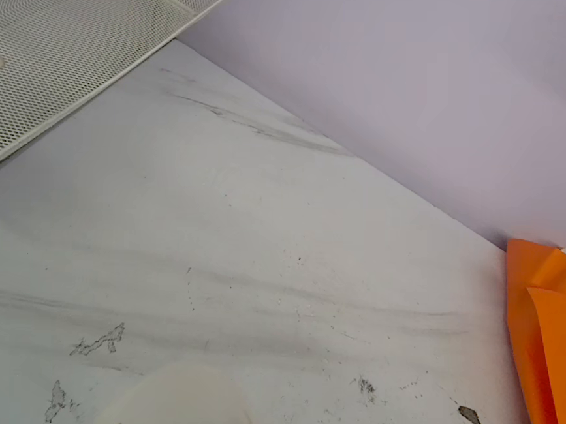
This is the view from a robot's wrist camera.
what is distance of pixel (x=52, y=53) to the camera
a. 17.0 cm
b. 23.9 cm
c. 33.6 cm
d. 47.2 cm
c
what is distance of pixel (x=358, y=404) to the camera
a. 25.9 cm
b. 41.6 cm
b
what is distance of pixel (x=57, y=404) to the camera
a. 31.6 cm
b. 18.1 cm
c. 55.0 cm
a
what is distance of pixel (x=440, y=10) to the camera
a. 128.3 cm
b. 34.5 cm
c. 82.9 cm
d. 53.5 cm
d
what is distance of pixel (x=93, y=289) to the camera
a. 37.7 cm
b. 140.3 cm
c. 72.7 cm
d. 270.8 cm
a
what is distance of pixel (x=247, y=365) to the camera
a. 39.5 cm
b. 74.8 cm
a
